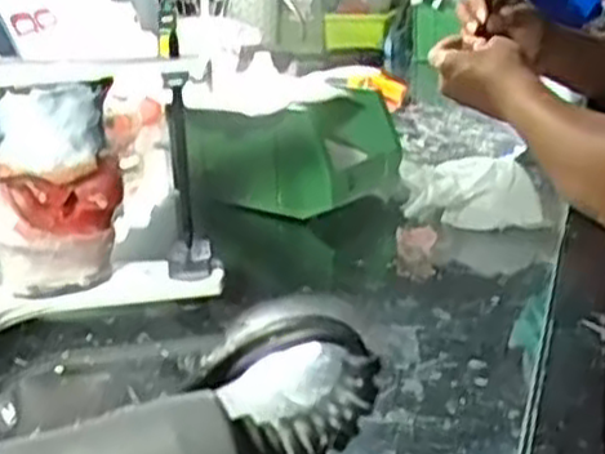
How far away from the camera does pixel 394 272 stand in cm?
62.2

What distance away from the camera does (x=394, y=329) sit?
51.6 centimetres

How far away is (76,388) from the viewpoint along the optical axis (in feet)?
1.570

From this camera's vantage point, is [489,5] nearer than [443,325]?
No

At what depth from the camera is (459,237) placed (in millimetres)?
694

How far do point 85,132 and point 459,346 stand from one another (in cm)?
23.2

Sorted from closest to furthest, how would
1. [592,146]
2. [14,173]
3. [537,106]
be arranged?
[14,173] < [592,146] < [537,106]

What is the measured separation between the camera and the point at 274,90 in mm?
1144

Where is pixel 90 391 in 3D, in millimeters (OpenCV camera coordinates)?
(-109, 84, 474)

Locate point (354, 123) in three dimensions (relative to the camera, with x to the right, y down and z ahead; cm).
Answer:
(4.3, -8.7, 78.2)

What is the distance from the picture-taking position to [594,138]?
706 millimetres

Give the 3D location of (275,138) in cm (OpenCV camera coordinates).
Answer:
(-2.1, -6.9, 72.6)

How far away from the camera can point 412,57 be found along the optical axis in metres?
1.601

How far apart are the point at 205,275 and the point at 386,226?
0.684 feet

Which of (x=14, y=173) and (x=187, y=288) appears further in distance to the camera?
(x=187, y=288)

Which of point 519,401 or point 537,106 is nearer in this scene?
point 519,401

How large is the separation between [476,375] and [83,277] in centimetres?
22.3

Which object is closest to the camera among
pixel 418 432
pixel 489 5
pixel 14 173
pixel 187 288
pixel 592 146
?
pixel 418 432

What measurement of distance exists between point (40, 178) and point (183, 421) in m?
0.386

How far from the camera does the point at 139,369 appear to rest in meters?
0.490

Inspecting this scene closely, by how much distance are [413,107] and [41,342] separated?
0.696 meters

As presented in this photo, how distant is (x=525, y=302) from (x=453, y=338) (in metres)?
0.069

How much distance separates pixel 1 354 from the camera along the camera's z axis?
521mm
